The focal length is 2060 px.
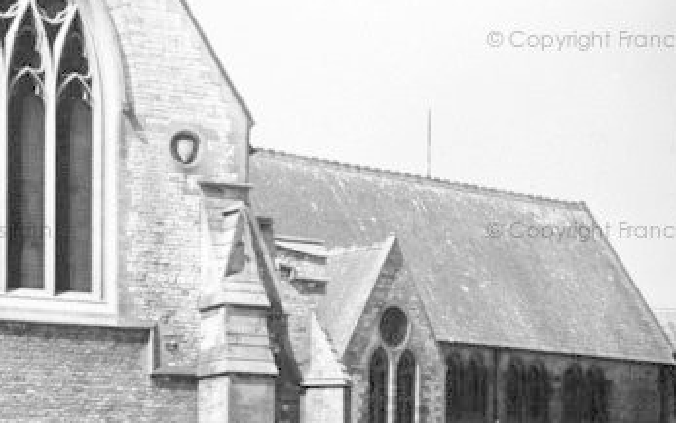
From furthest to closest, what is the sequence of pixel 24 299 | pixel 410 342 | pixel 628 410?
pixel 628 410 → pixel 410 342 → pixel 24 299

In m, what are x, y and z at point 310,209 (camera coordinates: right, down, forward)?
(-0.80, -0.06, 60.09)

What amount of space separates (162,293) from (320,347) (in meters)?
6.27

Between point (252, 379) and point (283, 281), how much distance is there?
15.8 ft

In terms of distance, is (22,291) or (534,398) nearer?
(22,291)

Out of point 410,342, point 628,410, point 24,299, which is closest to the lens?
point 24,299

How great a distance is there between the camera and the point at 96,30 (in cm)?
3316

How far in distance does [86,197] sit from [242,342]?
11.3 ft

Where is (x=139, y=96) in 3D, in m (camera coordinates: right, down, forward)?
(-3.21, -1.86, 33.22)

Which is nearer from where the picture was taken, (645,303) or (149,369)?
(149,369)

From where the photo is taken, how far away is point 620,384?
2543 inches

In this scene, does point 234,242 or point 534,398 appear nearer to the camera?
point 234,242

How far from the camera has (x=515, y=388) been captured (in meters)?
61.2

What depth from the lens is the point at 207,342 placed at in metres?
33.1

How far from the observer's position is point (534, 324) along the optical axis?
206ft

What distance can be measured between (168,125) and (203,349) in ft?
12.1

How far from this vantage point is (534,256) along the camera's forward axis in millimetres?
65714

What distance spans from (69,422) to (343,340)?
67.1 ft

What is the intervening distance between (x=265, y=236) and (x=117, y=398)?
4.64 meters

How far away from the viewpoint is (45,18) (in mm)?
32901

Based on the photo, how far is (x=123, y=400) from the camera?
32678 mm

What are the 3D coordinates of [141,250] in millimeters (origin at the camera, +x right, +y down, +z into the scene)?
(-3160, 626, 33015)

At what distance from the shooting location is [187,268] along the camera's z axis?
1314 inches
